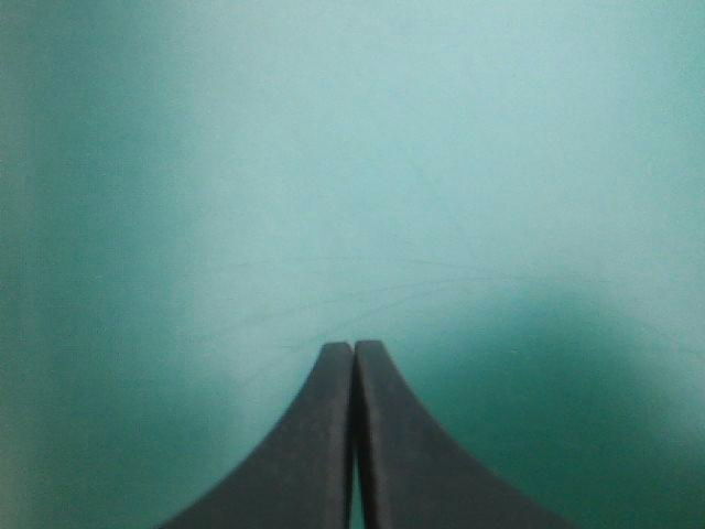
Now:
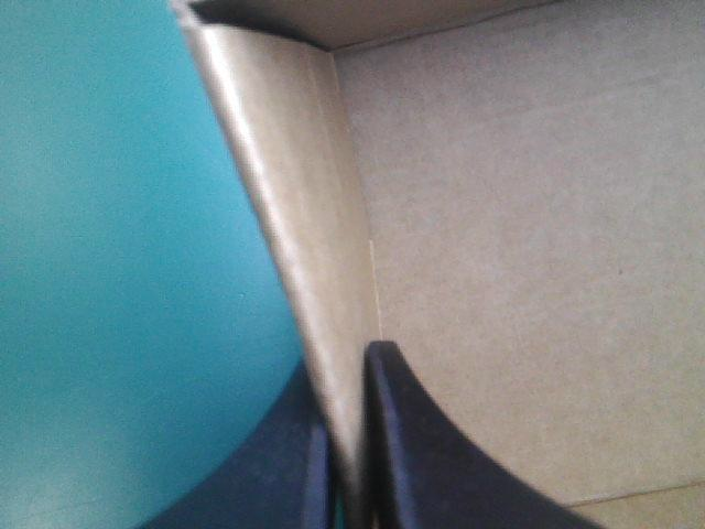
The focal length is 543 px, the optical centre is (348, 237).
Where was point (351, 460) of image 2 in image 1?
moved
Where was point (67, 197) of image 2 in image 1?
[283, 141]
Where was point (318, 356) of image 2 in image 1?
moved
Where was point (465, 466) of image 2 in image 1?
on the gripper
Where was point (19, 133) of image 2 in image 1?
[236, 75]
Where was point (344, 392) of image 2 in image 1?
moved
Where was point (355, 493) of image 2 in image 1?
moved
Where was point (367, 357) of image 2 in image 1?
on the gripper
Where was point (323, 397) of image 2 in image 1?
moved
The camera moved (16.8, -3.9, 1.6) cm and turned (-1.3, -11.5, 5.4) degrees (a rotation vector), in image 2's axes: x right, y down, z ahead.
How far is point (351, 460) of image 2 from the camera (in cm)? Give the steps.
Match in image 1: it moved, so can't triangulate
Estimated depth ≈ 8.7 cm
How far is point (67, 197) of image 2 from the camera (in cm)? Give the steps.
Match in image 1: (283, 141)
Lens distortion: small
Corrected for the turn = (283, 141) rotated by (1.3, 11.5, -5.4) degrees = (383, 130)
Parallax in x = 383 - 67 = 316 px
Pixels from centre = 383 - 348 = 35 px
Depth = (focal length × move right - pixels from centre × move ahead) / parallax = (543 × 16.8 - 35 × 1.6) / 316 = (9122.4 - 56) / 316 = 9066.4 / 316 = 28.7 cm
